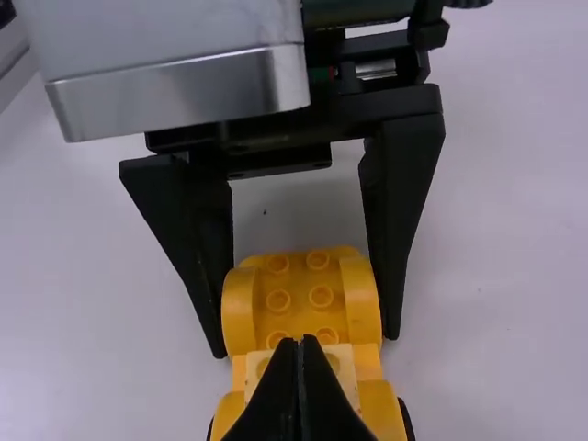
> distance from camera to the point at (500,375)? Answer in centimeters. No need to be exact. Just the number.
13
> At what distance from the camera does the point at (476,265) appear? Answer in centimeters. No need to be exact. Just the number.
15
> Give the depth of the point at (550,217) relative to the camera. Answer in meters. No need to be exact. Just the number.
0.16
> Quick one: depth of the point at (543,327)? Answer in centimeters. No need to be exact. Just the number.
13
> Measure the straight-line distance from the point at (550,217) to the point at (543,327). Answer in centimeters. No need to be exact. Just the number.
5
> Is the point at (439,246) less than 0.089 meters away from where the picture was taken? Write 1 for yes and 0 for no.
0
